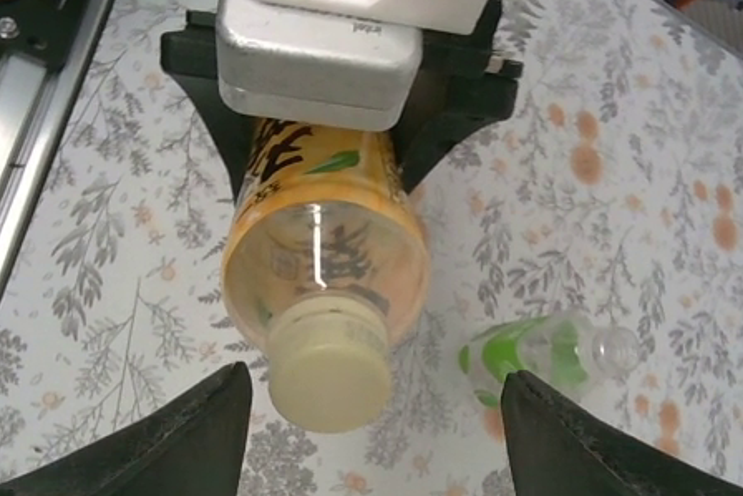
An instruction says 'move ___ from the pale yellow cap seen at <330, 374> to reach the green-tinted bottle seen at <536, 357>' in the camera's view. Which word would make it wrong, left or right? left
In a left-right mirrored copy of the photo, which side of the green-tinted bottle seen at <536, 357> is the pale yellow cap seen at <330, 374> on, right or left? right
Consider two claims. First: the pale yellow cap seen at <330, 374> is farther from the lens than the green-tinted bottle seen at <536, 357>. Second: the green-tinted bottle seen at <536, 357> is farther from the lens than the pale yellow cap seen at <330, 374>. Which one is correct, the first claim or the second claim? the second claim
